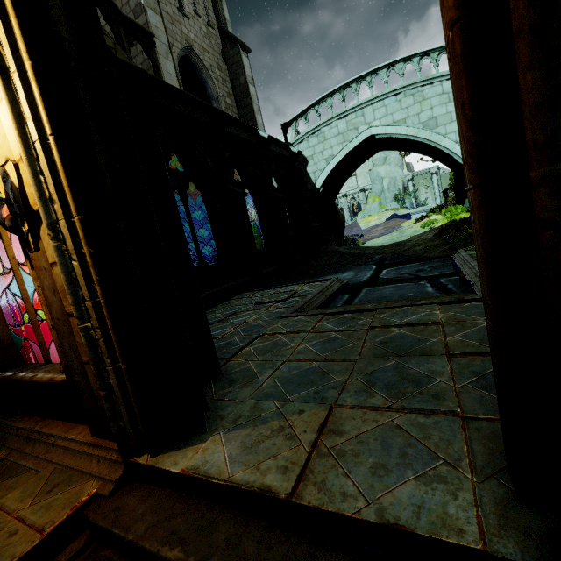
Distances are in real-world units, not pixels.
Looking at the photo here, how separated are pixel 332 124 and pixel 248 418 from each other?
15239 mm

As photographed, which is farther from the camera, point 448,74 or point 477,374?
point 448,74

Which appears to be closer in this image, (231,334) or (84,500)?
(84,500)

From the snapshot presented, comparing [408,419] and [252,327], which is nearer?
[408,419]

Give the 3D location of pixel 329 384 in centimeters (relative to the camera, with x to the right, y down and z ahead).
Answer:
(42, 91, 245)

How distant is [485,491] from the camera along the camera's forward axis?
4.11 feet

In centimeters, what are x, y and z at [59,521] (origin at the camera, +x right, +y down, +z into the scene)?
(-140, 153, 178)

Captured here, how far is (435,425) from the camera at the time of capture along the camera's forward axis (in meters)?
1.69

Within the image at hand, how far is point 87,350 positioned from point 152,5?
13563 mm

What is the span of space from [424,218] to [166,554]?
20222mm

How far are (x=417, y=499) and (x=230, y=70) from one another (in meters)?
19.7

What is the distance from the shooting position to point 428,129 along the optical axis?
12.4 m

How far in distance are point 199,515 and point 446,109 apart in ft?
51.0

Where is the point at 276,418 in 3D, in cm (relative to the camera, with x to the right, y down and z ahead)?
(-3, 102, 208)

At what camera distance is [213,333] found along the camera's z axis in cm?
493

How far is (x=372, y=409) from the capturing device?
196cm

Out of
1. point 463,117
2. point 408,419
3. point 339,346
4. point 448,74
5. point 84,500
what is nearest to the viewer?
point 463,117

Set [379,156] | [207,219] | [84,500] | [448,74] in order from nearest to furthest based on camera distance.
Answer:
[84,500], [207,219], [448,74], [379,156]

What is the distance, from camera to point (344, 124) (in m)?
13.9

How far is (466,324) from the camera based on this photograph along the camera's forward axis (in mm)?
2906

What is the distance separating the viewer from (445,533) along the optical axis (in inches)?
43.9

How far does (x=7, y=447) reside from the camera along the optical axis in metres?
2.82

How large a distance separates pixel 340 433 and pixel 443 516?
27.3 inches
